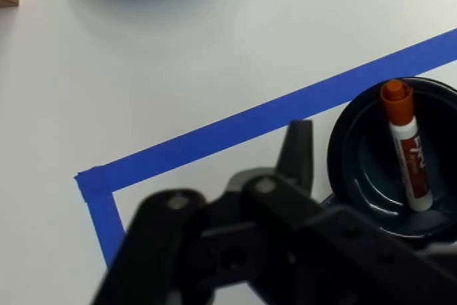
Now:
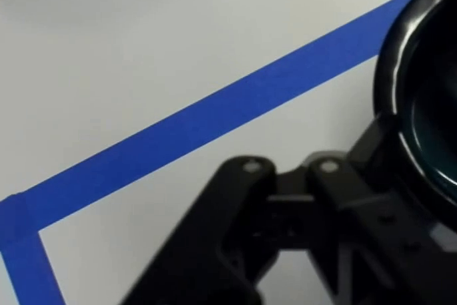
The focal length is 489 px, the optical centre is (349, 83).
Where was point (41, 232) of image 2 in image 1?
[114, 193]
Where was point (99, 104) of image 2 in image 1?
[157, 112]
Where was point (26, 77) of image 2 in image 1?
[108, 88]
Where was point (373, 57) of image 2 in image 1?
[344, 103]
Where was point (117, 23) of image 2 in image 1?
[173, 58]
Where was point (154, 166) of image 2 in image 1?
[191, 159]
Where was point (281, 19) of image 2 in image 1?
[285, 69]
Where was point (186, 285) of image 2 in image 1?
on the gripper
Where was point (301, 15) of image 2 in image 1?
[299, 68]
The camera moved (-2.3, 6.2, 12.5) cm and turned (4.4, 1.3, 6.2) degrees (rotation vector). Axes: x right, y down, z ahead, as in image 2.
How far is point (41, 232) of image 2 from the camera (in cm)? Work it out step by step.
Match in image 1: (114, 193)
Lens distortion: small
Corrected for the turn = (114, 193) rotated by (-4.4, -1.3, -6.2) degrees = (110, 261)
Disparity in x = 110 − 41 = 69 px
Pixels from centre = 110 − 349 = -239 px
Depth = (focal length × move right − pixels from centre × move ahead) / disparity = (489 × (-2.3) − (-239) × 12.5) / 69 = (-1124.7 − (-2987.5)) / 69 = 1862.8 / 69 = 27.0 cm
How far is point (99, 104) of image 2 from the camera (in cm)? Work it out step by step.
Match in image 1: (157, 112)
Lens distortion: small
Corrected for the turn = (157, 112) rotated by (-4.4, -1.3, -6.2) degrees = (149, 172)
Disparity in y = 172 − 104 = 68 px
Pixels from centre = 172 − 83 = 89 px
Depth = (focal length × move down − pixels from centre × move ahead) / disparity = (489 × 6.2 − 89 × 12.5) / 68 = (3031.8 − 1112.5) / 68 = 1919.3 / 68 = 28.2 cm
